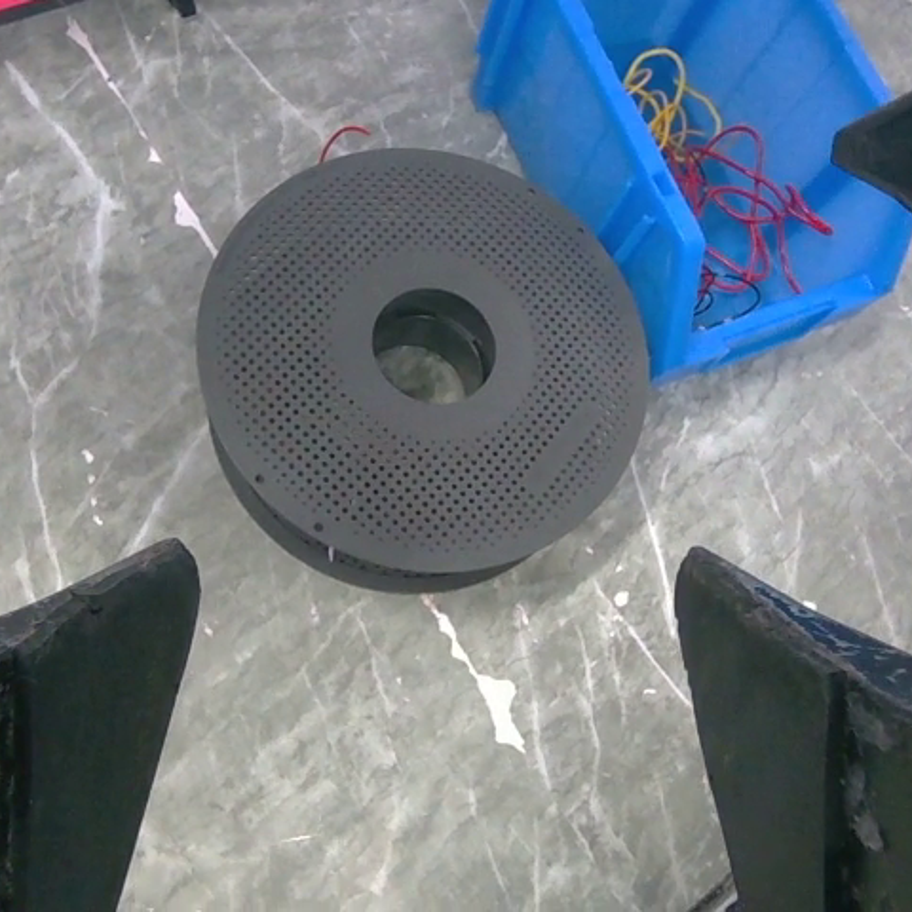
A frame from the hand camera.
Give me the width of the perforated black plastic spool at pixel (420, 489), please. Answer in cm. -> 20 cm.
How far does the perforated black plastic spool at pixel (420, 489) lie from the point of view of this shot, in cm? -> 34 cm.
